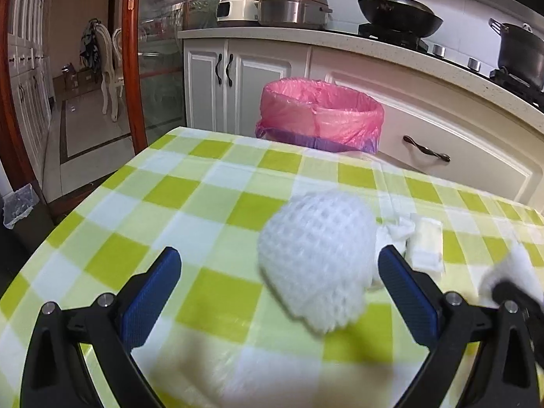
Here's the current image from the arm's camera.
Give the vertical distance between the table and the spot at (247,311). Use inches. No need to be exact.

Around 0 in.

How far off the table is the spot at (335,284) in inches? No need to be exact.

Around 2 in.

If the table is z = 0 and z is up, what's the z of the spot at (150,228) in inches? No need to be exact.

Around 0 in.

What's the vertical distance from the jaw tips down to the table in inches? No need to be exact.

Around 3 in.

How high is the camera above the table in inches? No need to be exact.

Around 7 in.

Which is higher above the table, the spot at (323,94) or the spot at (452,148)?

The spot at (323,94).

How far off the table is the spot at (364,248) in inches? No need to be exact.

Around 3 in.

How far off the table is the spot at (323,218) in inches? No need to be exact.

Around 3 in.

